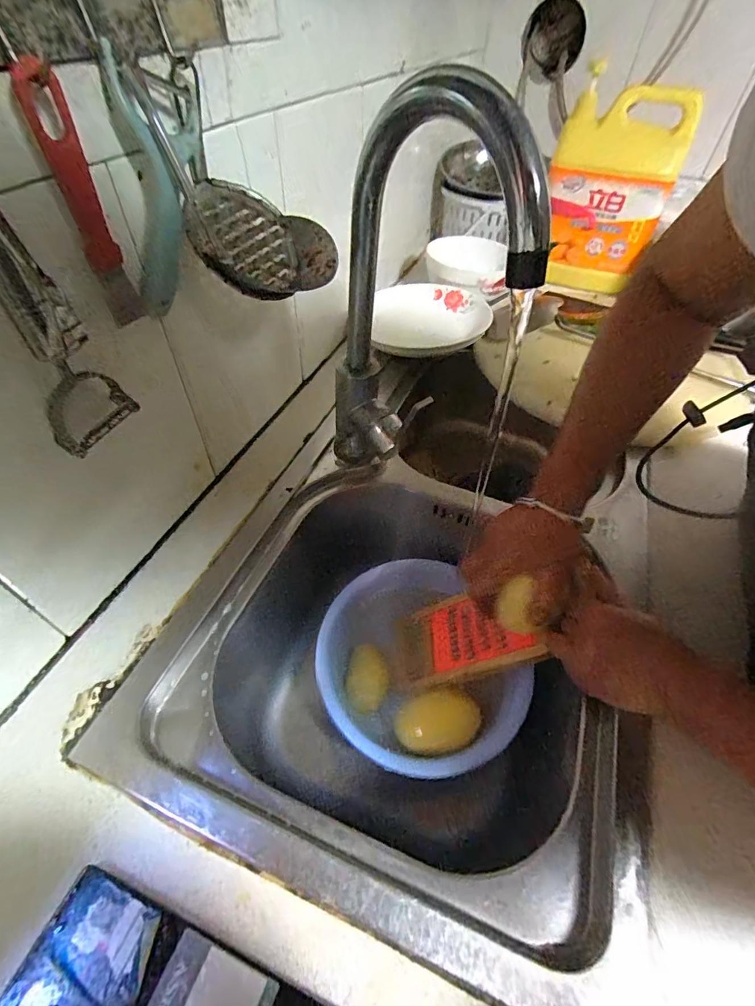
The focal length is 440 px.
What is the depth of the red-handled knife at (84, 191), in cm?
25.5
